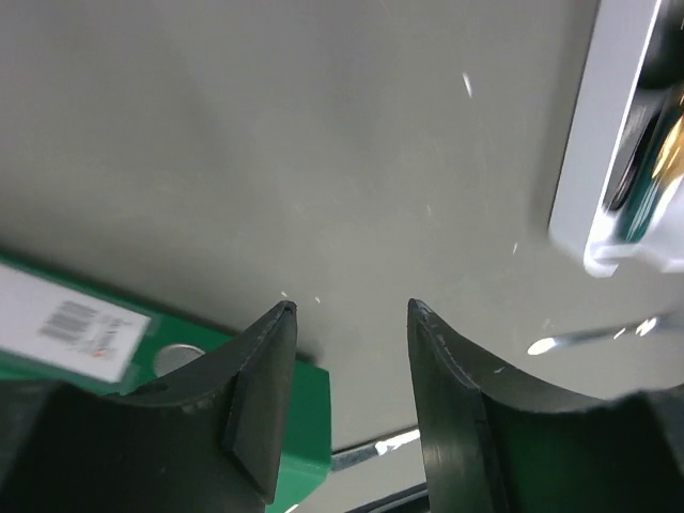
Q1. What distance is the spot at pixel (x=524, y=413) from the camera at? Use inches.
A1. I'd say 2in.

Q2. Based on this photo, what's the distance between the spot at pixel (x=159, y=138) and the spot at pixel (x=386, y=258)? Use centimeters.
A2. approx 14cm

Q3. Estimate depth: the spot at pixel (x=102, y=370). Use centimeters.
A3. 19cm or so.

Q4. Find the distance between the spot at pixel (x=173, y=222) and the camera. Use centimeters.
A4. The spot at pixel (x=173, y=222) sits about 23cm away.

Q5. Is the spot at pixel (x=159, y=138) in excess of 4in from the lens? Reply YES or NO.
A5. YES

